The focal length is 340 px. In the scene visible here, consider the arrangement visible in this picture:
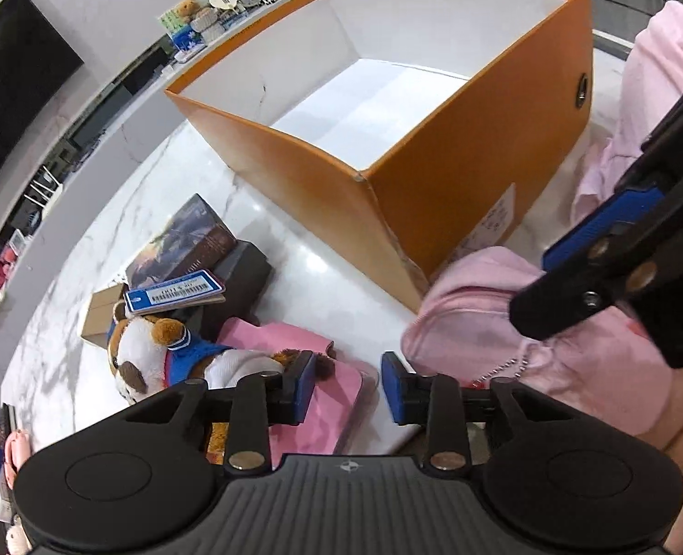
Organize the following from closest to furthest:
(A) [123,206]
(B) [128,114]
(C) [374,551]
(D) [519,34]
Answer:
1. (C) [374,551]
2. (D) [519,34]
3. (A) [123,206]
4. (B) [128,114]

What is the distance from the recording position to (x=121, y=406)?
245 mm

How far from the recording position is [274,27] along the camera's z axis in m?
0.282

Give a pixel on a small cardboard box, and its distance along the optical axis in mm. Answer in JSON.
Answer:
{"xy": [101, 314], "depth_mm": 220}

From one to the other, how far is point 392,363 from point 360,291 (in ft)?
0.286

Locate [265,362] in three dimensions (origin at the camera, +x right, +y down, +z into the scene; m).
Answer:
(-0.033, 0.036, 0.141)

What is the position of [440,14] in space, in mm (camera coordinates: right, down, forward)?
(84, -228, 220)

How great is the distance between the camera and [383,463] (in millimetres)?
60

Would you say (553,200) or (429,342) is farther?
(553,200)

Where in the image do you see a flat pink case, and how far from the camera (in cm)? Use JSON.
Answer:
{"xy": [329, 403], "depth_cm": 15.9}

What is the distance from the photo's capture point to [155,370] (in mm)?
144

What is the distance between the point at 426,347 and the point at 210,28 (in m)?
1.878

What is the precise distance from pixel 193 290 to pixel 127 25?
1.860m

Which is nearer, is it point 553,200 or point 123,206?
point 553,200

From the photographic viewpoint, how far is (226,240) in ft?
0.710

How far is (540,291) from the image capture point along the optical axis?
84 mm

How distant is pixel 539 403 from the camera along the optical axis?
75 millimetres

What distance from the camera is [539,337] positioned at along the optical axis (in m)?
0.092

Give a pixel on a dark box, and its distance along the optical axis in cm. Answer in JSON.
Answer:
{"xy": [238, 270], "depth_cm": 21.8}

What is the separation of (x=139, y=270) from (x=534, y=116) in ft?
0.874
